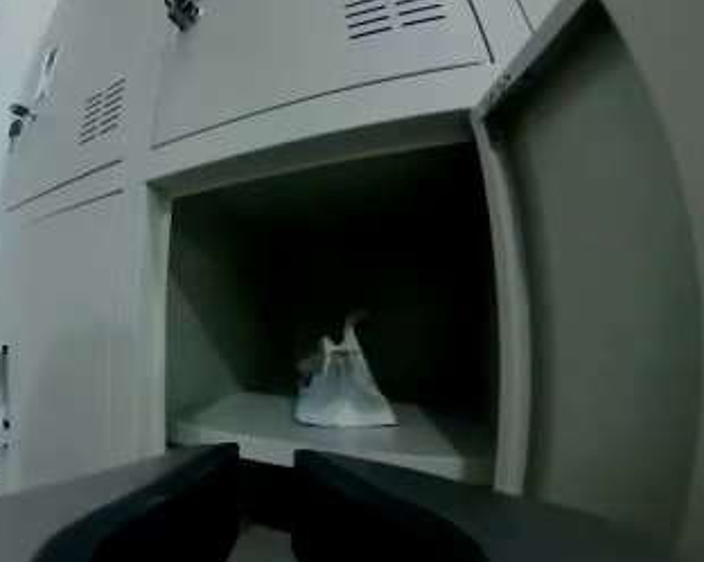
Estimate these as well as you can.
Input: please estimate depth for the shelf at 229,425
[cm] Number only.
Output: 28.3
Input: Less than 60 cm between the lens and point 5,479?
Output: yes
Input: Need to know how much deeper point 242,294 is than point 321,93. [cm] Number only.
Output: 23.6
Input: Depth check: is point 132,278 in front of point 1,233 from the camera's point of view?
Output: yes
Input: depth of point 341,445
[cm] Number only.
Output: 24.8
Input: Roughly how far is the shelf at 229,425 from point 1,233 in the actual scene, in cm? Number only.
Output: 41.0
Input: What's the distance to point 147,434 from the camera position, in cm? Number only.
Output: 22.5
